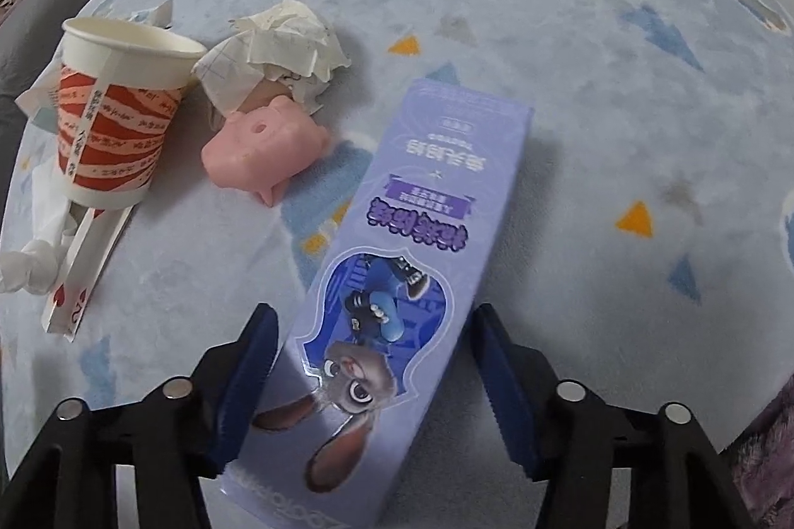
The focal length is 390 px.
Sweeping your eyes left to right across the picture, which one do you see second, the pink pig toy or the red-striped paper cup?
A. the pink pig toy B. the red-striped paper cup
A
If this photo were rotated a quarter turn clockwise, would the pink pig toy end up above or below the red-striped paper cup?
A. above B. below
B
